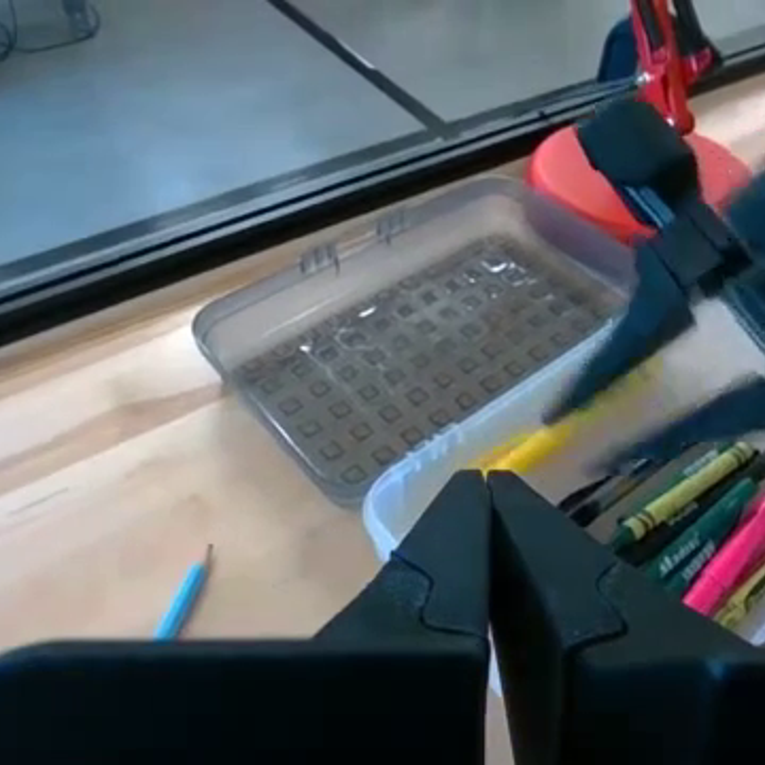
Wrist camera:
How much reach is still needed along the approach axis to get level with the pink marker at (740, 540)? In the gripper's forward direction, the gap from the tips to the pink marker at (740, 540) measures 5.7 inches.
How far do the fingertips need to slide left or right to match up with the pink marker at (740, 540)? The sideways correction needed to align the end effector with the pink marker at (740, 540) is 4.6 inches to the right.
To center the gripper on the yellow pencil at (521, 445), go left or right? To grasp the yellow pencil at (521, 445), the jaws have to slide right.
